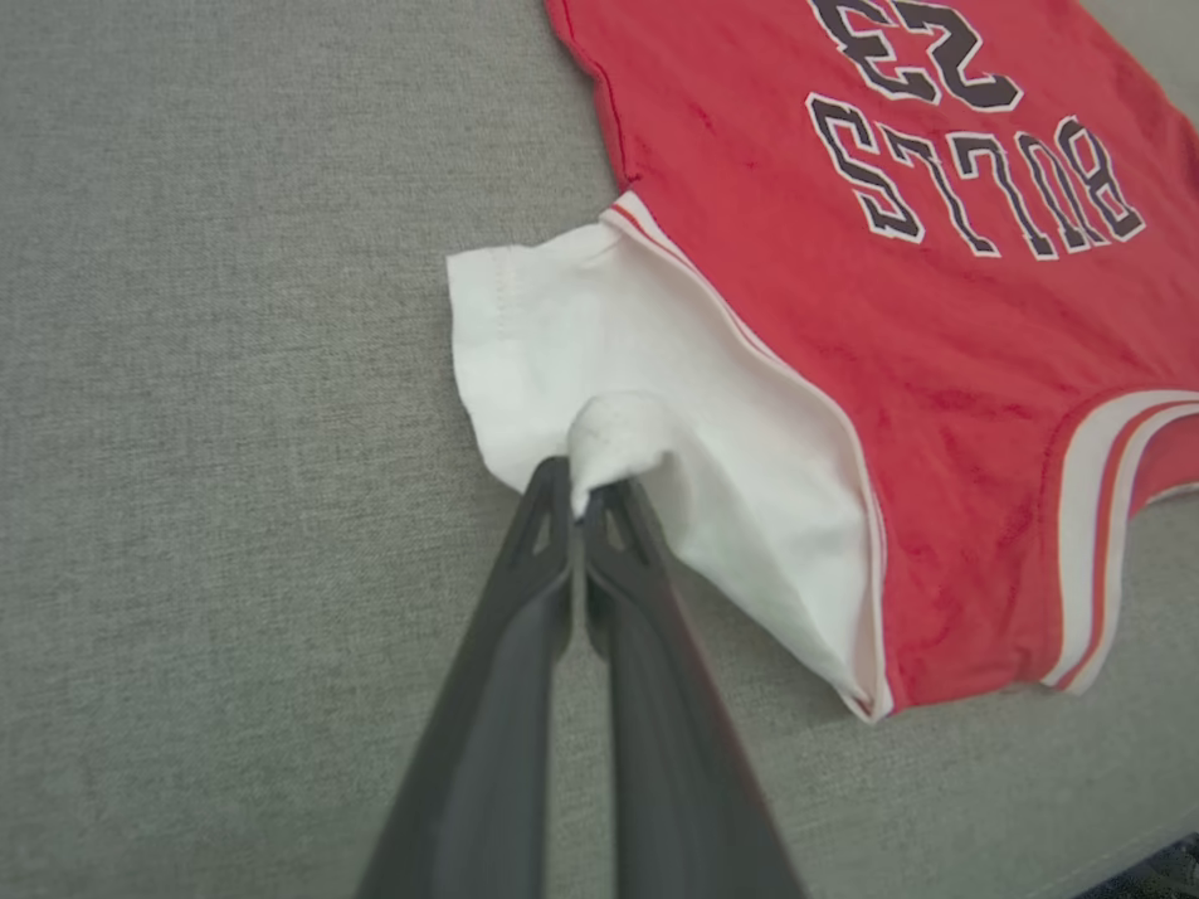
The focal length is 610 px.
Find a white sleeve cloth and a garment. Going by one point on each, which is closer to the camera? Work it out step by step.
White sleeve cloth: at (614, 373), depth ≈ 16.5 cm
Garment: at (939, 322), depth ≈ 19.7 cm
Depths: 16.5 < 19.7
Closer: white sleeve cloth
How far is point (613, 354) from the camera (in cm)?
16.7
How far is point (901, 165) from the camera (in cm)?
22.0
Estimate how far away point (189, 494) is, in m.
0.14
